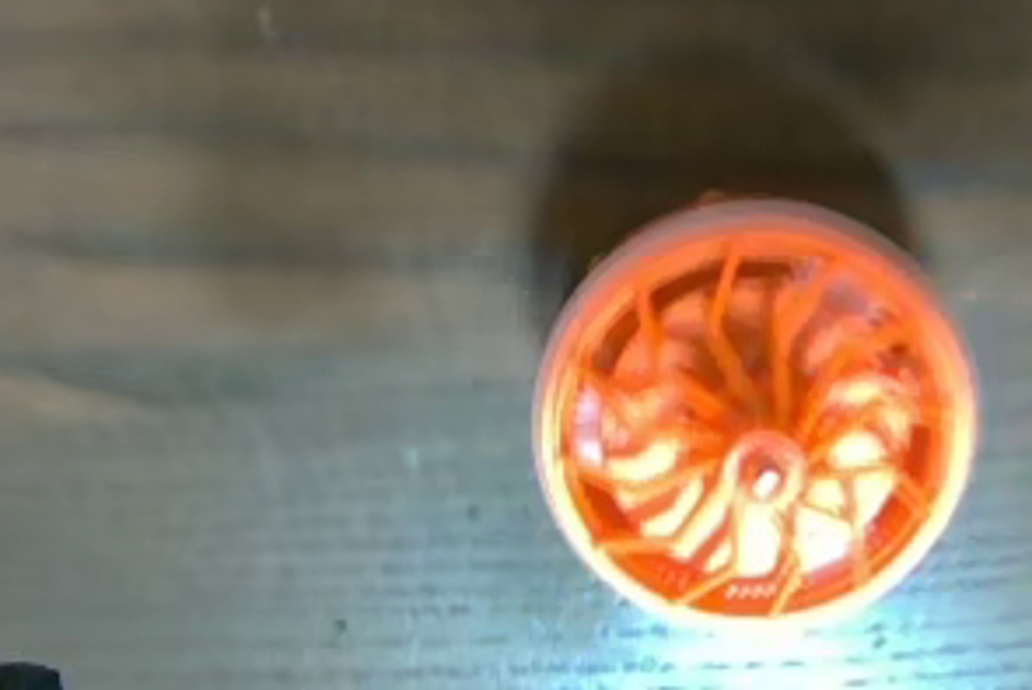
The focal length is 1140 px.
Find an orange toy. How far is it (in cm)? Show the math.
Pixel: (760, 418)
Edges: (536, 411), (974, 411)
Span in pixels = 974 − 536 = 438 px
Physical span ≈ 5.0 cm
Distance = focal length × physical span / span in pixels = 1140 × 5.0 / 438 = 13.0 cm
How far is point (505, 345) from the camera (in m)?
0.15
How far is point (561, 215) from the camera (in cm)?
15.0
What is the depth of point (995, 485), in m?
0.16
